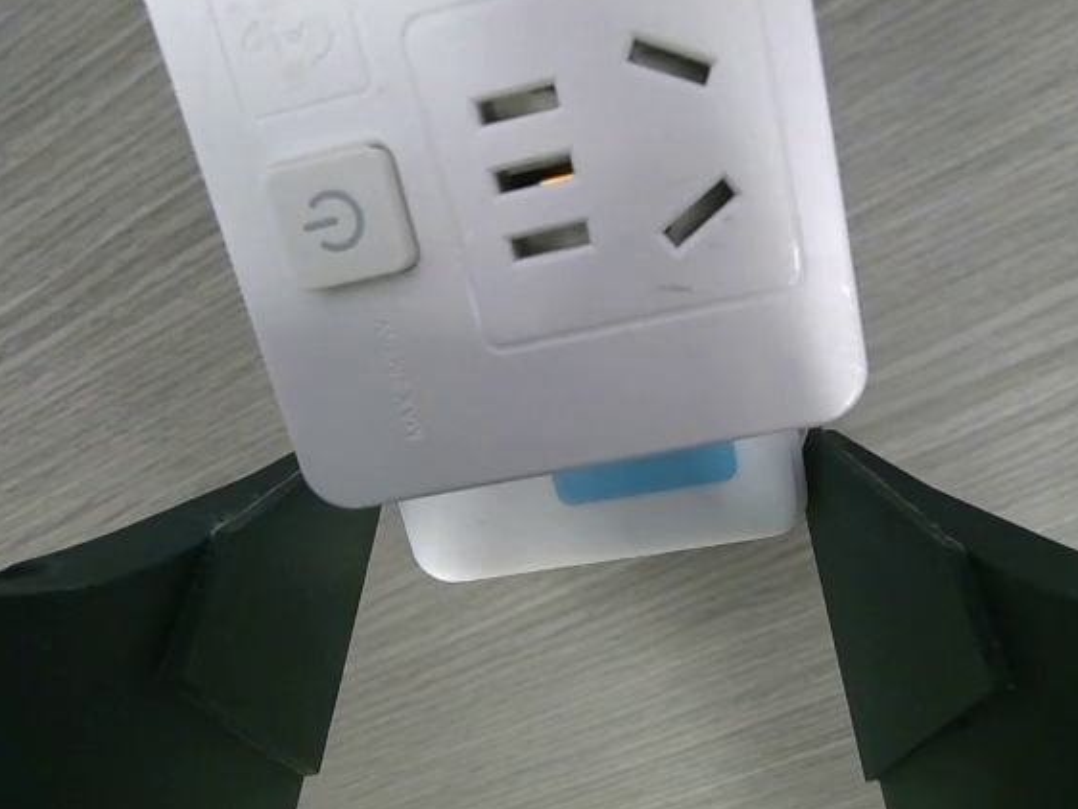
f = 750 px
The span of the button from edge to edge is 14 millimetres.
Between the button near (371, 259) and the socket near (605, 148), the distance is 28 millimetres.
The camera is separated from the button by 80 millimetres.
